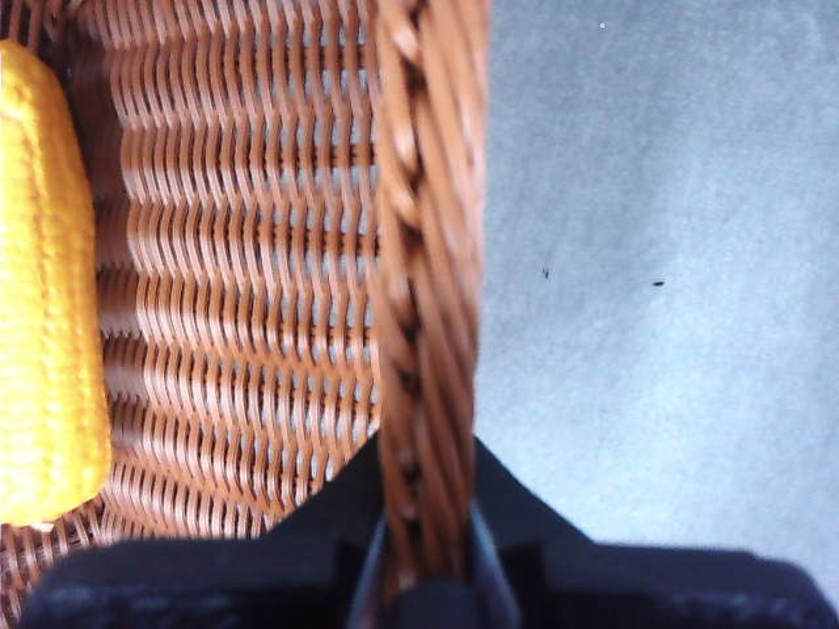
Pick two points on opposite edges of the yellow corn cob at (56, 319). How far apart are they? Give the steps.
Actual size: about 15.6 cm
Opposite edges: (56, 79), (56, 520)
Size in the image = 520 - 79 = 441 px
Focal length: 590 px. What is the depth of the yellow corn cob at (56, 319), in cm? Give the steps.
Depth = focal length * actual size / size in the image = 590 * 15.6 / 441 = 20.9 cm
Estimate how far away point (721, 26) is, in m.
0.264
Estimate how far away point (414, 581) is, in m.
0.095
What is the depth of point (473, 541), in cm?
9.3
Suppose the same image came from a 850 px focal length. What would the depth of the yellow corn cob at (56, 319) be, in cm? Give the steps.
Depth = focal length * actual size / size in the image = 850 * 15.6 / 441 = 30.1 cm
